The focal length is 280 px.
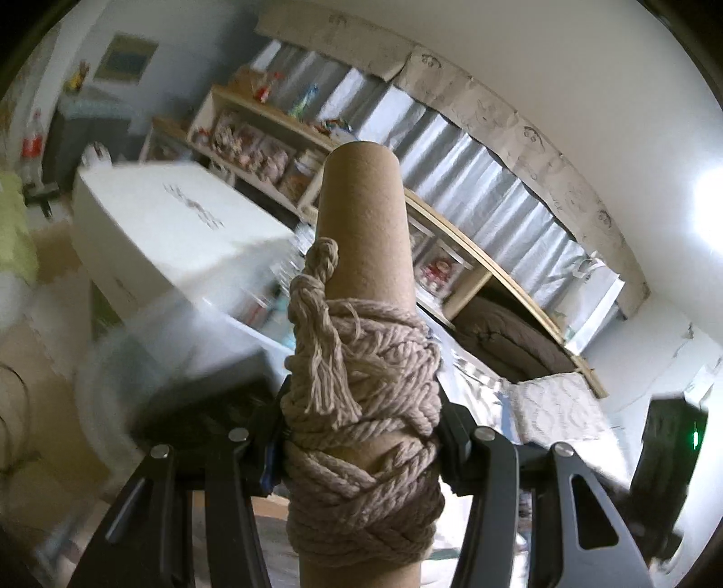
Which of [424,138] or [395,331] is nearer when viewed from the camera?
[395,331]

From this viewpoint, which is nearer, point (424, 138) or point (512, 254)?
point (424, 138)

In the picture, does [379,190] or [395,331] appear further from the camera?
[379,190]

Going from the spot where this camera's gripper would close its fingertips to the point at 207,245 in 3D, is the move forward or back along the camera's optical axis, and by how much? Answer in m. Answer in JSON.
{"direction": "forward", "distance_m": 0.134}

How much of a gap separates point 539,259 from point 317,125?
112.8 centimetres

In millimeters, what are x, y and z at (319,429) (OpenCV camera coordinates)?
(-11, 32, 69)

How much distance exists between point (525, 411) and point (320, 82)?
161.2cm

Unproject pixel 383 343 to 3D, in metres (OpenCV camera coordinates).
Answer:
(0.007, 0.009, 0.077)

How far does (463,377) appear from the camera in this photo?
2.474 ft

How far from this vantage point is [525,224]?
1063 millimetres

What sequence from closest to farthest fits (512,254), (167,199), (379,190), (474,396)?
(379,190)
(167,199)
(474,396)
(512,254)

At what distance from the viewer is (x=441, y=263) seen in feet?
3.429

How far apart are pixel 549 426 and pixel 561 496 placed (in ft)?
3.148

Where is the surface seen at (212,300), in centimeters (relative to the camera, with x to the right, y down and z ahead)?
(-12.8, -0.9, 22.0)

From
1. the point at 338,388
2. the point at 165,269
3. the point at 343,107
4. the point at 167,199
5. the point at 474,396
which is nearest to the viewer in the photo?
the point at 338,388

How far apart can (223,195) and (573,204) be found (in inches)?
54.13

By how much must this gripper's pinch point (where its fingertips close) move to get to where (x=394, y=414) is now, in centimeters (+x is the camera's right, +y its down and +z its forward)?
(1.0, -0.7, -6.0)

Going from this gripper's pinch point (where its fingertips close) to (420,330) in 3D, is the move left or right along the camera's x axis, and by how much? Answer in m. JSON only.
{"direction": "right", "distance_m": 0.020}

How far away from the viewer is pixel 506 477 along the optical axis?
52 millimetres

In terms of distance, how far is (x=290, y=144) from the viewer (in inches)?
37.05

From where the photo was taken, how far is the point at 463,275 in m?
0.989

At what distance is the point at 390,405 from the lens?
71 mm

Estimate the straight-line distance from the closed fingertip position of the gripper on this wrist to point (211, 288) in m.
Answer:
0.169

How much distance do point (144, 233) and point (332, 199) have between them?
229mm

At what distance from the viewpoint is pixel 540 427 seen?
2.389ft

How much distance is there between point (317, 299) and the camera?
0.079m

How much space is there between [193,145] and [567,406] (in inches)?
71.52
